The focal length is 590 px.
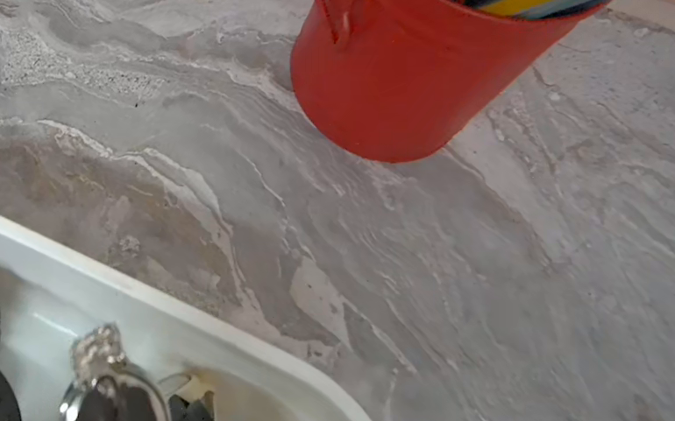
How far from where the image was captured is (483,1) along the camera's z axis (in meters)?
0.232

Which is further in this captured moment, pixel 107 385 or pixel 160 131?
pixel 160 131

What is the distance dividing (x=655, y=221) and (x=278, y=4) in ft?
0.678

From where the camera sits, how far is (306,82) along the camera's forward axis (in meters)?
0.311

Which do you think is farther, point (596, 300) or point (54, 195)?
point (596, 300)

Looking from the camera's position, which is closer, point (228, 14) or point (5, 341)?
point (5, 341)

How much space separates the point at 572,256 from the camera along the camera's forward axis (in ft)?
1.118

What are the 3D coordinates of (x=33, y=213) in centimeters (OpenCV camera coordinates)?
(-14.3, 0.5, 26.3)

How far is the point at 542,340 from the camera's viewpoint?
0.322 m

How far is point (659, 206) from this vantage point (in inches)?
14.37

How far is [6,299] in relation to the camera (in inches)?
9.39

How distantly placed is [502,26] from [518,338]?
0.142 m

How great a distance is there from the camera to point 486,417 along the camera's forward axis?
0.302 m

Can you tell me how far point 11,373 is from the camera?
0.771ft

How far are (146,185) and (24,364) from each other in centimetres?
9.5

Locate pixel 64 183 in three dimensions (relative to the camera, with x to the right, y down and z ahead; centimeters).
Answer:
(-13.2, -0.9, 27.2)

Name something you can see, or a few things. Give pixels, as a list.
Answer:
- silver metal-band watch [99, 353]

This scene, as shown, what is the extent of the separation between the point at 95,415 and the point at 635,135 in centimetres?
34.9
